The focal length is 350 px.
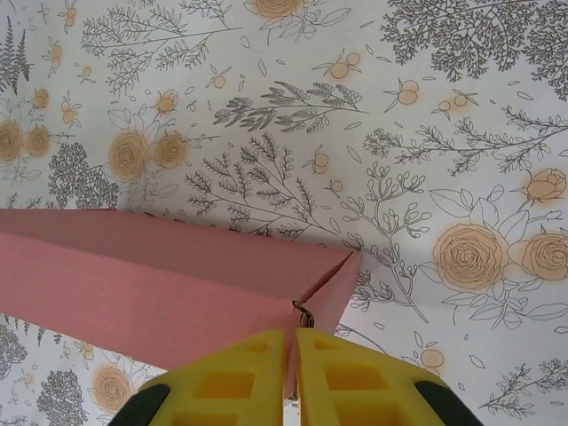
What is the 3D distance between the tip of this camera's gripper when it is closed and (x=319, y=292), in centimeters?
3.0

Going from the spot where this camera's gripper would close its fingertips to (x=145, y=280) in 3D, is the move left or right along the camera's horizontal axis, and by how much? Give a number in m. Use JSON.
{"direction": "left", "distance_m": 0.050}

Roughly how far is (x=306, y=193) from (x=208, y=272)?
0.417ft

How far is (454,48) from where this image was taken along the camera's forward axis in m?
0.206

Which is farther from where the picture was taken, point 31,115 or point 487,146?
point 31,115

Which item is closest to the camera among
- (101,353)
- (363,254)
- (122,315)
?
(122,315)

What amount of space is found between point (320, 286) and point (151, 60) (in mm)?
243

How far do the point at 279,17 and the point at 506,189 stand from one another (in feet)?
0.612

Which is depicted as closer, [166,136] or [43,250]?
[43,250]

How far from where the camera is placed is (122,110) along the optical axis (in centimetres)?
28.5

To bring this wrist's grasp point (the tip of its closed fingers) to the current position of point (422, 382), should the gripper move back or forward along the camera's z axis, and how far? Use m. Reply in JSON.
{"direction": "back", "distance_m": 0.030}

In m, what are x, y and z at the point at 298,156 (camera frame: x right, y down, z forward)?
(0.008, -0.038, 0.237)

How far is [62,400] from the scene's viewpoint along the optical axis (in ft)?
0.993

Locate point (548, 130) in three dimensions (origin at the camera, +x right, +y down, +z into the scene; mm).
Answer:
(146, -46, 191)

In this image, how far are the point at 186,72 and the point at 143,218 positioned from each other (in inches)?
4.60

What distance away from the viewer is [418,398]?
2.27 inches

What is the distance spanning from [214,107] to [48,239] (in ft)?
0.500

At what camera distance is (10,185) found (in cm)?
32.7

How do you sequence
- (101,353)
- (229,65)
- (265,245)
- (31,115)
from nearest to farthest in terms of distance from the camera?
(265,245)
(229,65)
(101,353)
(31,115)

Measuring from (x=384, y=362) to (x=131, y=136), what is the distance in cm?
27.4

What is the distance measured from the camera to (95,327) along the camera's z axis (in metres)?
0.129

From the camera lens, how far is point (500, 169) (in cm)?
19.8

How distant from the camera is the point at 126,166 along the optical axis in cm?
28.3

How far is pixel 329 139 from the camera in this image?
230 millimetres

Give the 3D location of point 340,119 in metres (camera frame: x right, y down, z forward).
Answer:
(0.035, -0.061, 0.228)

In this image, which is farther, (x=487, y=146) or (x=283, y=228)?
(x=283, y=228)

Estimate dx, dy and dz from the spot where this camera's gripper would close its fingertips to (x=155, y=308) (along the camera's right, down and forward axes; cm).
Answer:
(-4.6, -0.3, 2.5)
